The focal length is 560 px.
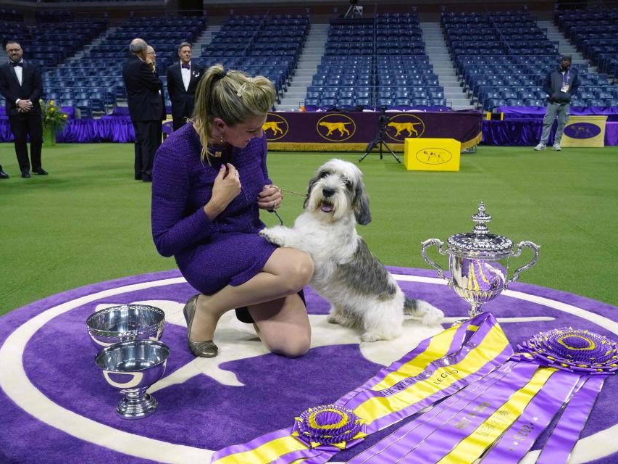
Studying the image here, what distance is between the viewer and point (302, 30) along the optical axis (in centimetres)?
2180

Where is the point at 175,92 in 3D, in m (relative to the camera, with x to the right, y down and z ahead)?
(-1.93, -2.02, 8.13)

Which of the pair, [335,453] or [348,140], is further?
[348,140]

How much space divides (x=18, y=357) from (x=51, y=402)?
53cm

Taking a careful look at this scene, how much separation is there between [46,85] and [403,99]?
1135cm

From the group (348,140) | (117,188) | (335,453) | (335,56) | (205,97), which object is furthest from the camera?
(335,56)

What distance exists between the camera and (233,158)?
103 inches

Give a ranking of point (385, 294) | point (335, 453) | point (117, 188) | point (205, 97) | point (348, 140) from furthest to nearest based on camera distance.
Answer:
point (348, 140)
point (117, 188)
point (385, 294)
point (205, 97)
point (335, 453)

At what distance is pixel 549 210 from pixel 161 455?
539 cm

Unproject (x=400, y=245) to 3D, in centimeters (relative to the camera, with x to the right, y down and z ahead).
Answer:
(76, 11, 470)

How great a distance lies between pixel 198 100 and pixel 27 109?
6642 mm

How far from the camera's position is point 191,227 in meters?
2.41

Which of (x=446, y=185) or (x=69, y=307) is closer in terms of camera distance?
(x=69, y=307)

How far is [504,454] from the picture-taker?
5.94 ft

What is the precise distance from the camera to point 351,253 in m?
2.63

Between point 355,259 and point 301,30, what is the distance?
20719 millimetres

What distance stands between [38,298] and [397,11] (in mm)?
23141

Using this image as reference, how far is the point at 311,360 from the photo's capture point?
2.58 metres

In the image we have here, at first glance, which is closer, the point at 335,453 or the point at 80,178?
the point at 335,453

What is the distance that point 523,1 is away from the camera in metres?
23.0

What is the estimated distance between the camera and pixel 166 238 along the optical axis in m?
2.43

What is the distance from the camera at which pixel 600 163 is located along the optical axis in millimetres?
10136

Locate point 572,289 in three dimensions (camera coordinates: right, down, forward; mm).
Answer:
(1682, 367, 3607)
